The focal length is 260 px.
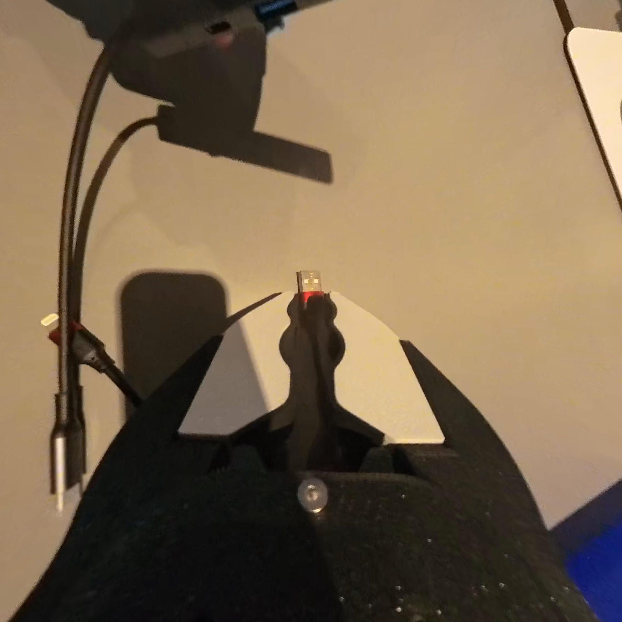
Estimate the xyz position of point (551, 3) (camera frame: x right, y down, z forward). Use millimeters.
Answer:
(241, -309, 262)

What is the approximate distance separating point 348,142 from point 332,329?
0.141 m

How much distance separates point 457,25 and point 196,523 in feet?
1.164

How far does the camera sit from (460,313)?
0.181 m

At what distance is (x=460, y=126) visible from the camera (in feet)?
0.670

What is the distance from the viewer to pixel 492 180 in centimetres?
20.6

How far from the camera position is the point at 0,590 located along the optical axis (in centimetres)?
10.0

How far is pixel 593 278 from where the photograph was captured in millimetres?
225

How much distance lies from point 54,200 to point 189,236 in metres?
0.059

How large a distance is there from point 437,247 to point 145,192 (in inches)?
7.14

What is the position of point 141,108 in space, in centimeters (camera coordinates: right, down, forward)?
(-9.0, -10.7, 13.9)

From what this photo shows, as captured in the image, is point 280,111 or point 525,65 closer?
point 280,111

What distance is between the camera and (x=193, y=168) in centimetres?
14.2

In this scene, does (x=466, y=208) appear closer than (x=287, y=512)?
No

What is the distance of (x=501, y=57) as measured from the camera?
0.229m

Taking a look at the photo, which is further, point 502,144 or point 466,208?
point 502,144

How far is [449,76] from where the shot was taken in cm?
20.8

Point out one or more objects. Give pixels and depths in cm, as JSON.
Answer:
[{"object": "white slab", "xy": [595, 101], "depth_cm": 25.5}, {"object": "tabletop", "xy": [437, 201], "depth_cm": 18.8}]
